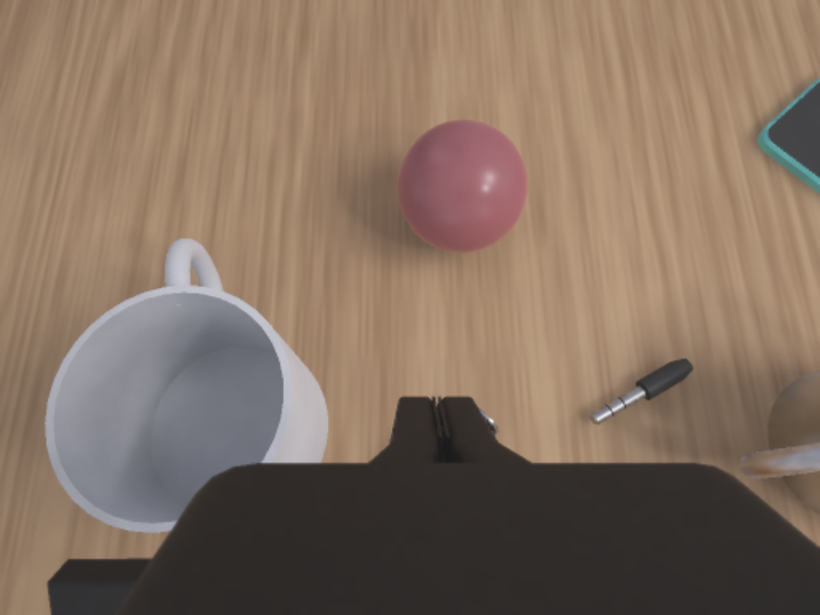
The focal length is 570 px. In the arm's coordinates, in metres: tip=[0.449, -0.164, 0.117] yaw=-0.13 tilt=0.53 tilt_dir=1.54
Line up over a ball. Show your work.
Ball: pixel (462, 186)
Where the gripper would land: (431, 471)
Error right in the image: about 0.015 m
Error up in the image: about 0.123 m
Image right, in the arm's axes = (cos(yaw), sin(yaw)) = (cos(-0.13), sin(-0.13)) = (0.992, -0.130)
Image up, in the arm's axes = (-sin(yaw), cos(yaw)) = (0.130, 0.992)
Move = error right * image right + error up * image up = 0.015 * (0.992, -0.130) + 0.123 * (0.130, 0.992) = (0.031, 0.120) m
Target = tip + move = (0.449, -0.164) + (0.031, 0.120) = (0.480, -0.044) m
Length of the move = sqrt(0.031^2 + 0.120^2) = 0.124 m
Lined up already (within 0.02 m)? 0.124 >= 0.02, so no
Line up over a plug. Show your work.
Plug: pixel (646, 388)
Where the gripper would land: (431, 471)
Error right in the image: about 0.106 m
Error up in the image: about 0.040 m
Image right, in the arm's axes = (cos(yaw), sin(yaw)) = (cos(-0.13), sin(-0.13)) = (0.992, -0.130)
Image up, in the arm's axes = (-sin(yaw), cos(yaw)) = (0.130, 0.992)
Move = error right * image right + error up * image up = 0.106 * (0.992, -0.130) + 0.040 * (0.130, 0.992) = (0.110, 0.026) m
Target = tip + move = (0.449, -0.164) + (0.110, 0.026) = (0.559, -0.138) m
Length of the move = sqrt(0.110^2 + 0.026^2) = 0.113 m
Lined up already (within 0.02 m)? 0.113 >= 0.02, so no
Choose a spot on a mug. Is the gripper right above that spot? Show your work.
Mug: pixel (176, 399)
Where the gripper would land: (431, 471)
Error right in the image: about -0.129 m
Error up in the image: about 0.037 m
Image right, in the arm's axes = (cos(yaw), sin(yaw)) = (cos(-0.13), sin(-0.13)) = (0.992, -0.130)
Image up, in the arm's axes = (-sin(yaw), cos(yaw)) = (0.130, 0.992)
Move = error right * image right + error up * image up = -0.129 * (0.992, -0.130) + 0.037 * (0.130, 0.992) = (-0.123, 0.053) m
Target = tip + move = (0.449, -0.164) + (-0.123, 0.053) = (0.326, -0.111) m
Length of the move = sqrt((-0.123)^2 + 0.053^2) = 0.134 m
Lined up (within 0.02 m)? 0.134 >= 0.02, so no
